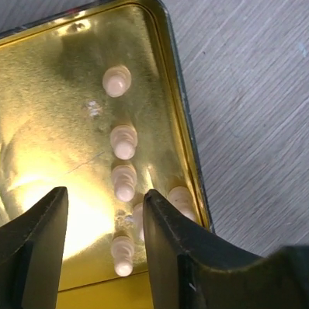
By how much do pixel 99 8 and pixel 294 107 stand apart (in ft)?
0.43

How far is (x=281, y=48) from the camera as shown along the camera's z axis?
199 mm

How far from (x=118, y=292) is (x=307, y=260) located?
0.21 m

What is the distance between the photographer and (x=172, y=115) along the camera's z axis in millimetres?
201

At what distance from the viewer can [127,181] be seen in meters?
0.19

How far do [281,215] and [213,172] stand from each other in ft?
0.19

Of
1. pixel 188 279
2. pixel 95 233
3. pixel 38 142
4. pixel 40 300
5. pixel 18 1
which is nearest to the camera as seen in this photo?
pixel 188 279

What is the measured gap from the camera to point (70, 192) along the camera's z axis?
0.692ft

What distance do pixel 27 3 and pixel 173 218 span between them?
14.5cm

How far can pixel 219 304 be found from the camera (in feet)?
0.18

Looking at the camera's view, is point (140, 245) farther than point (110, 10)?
Yes

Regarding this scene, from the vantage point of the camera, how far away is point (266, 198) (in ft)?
0.76

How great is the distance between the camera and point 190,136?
0.15 m

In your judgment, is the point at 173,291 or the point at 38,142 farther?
the point at 38,142

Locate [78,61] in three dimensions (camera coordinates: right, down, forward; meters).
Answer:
(-0.043, -0.053, 0.185)

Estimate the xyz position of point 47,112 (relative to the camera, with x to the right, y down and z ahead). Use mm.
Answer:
(-63, -25, 192)

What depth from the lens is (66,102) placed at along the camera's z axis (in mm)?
192

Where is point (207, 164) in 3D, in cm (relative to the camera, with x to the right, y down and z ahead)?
(3.3, 0.7, 21.8)

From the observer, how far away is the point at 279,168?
8.81 inches

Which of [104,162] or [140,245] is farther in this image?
[140,245]

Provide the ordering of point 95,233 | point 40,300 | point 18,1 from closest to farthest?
point 40,300 < point 18,1 < point 95,233

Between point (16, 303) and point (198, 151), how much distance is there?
16.3cm

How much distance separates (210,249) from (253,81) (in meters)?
0.14
